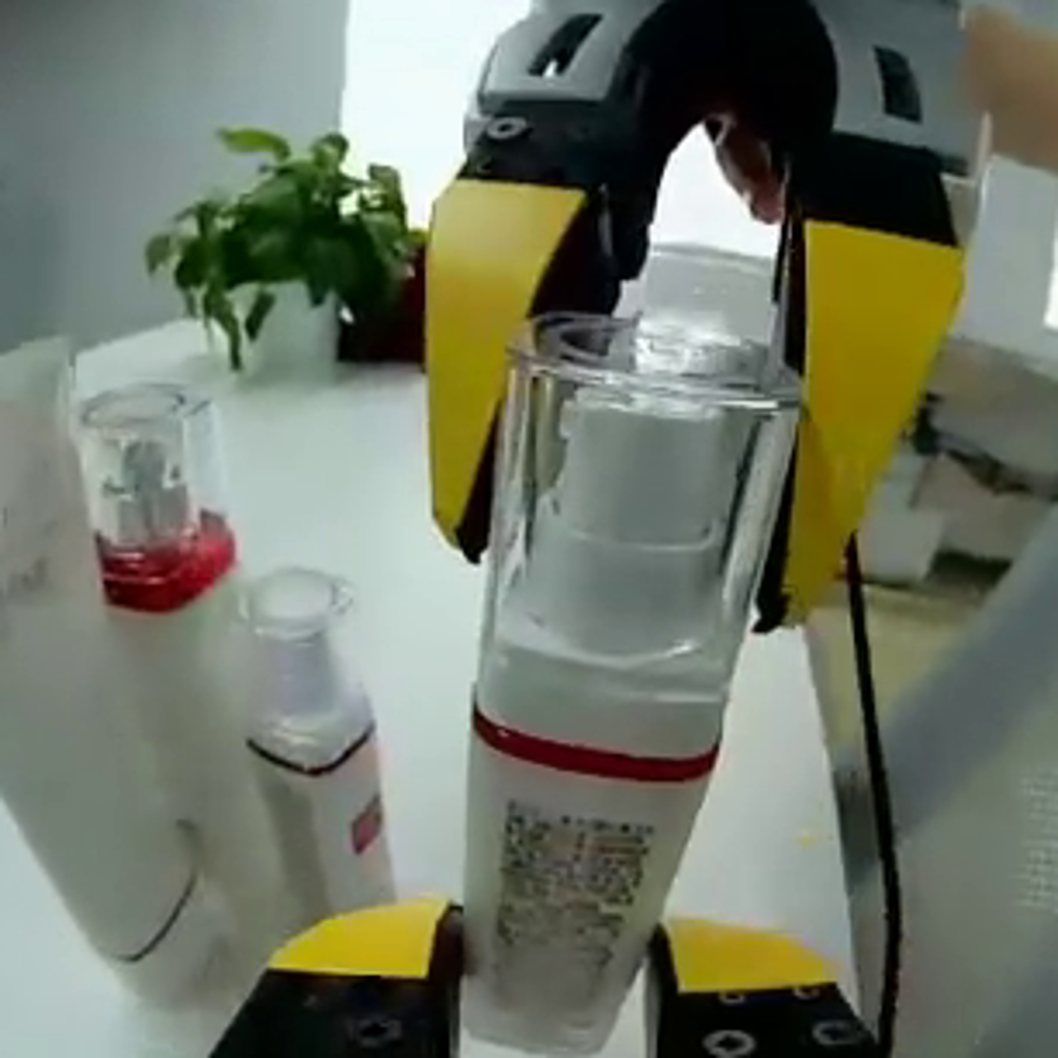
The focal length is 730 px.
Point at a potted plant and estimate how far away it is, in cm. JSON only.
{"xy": [323, 226], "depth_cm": 80.5}
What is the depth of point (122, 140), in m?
2.090
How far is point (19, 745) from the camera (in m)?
0.122
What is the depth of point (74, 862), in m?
0.141
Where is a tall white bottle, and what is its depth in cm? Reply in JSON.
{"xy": [644, 447], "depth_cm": 6.3}
